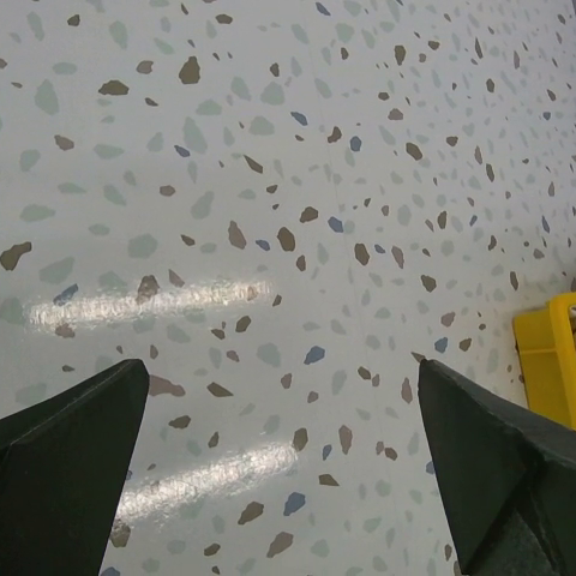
Lining my fingers up with the yellow bin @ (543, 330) takes a sideways move of 236 millimeters right.
In camera coordinates, the yellow bin has a depth of 445 millimeters.
